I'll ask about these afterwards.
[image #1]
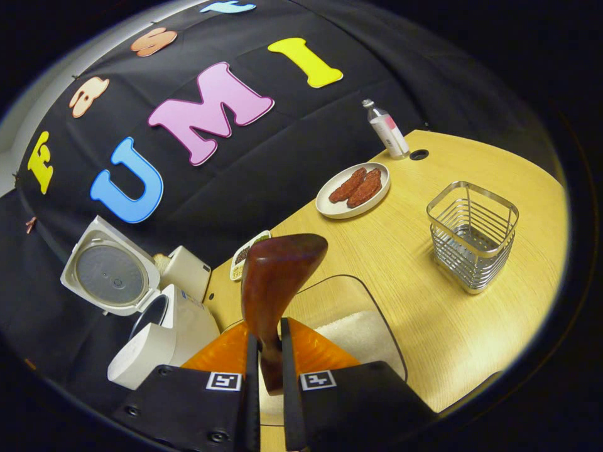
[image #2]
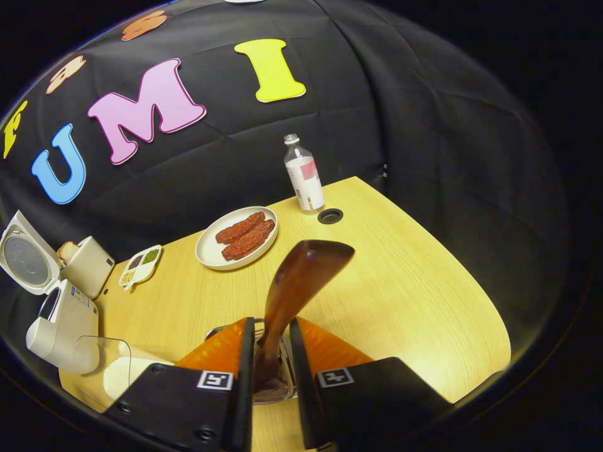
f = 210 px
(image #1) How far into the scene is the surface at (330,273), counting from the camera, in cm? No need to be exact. Approximately 35 centimeters
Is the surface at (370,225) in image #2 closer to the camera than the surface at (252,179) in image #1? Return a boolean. True
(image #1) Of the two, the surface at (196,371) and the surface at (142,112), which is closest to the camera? The surface at (196,371)
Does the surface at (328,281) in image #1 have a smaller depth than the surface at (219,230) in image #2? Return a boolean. True
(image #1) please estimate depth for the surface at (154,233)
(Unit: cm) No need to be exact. Approximately 64 centimeters
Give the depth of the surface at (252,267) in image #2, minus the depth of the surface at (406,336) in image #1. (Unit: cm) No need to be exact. 18 centimeters
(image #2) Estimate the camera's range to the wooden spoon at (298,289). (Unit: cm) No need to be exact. Approximately 9 centimeters
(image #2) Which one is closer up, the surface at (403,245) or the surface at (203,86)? The surface at (403,245)
